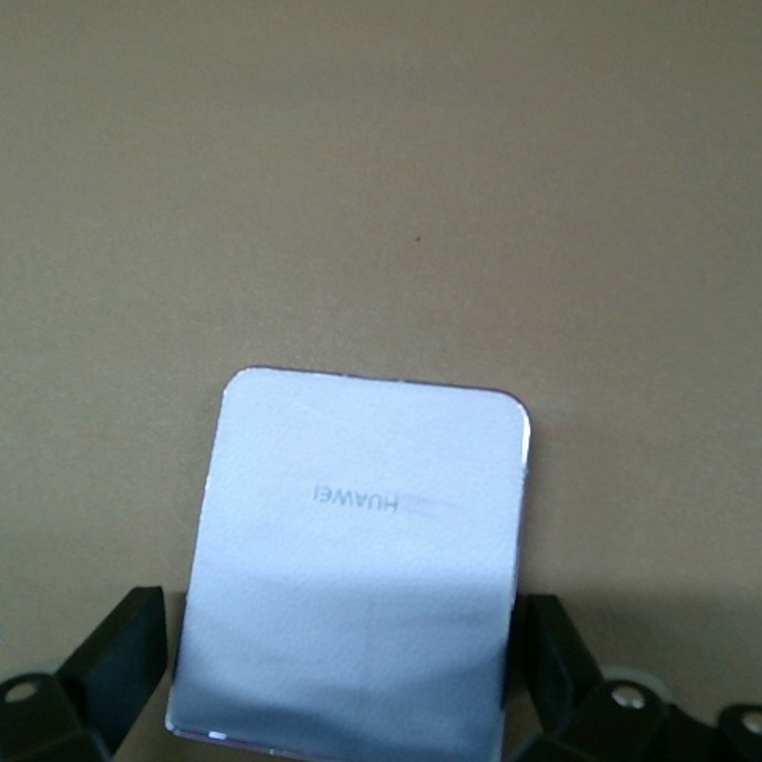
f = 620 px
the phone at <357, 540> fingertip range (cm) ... 3
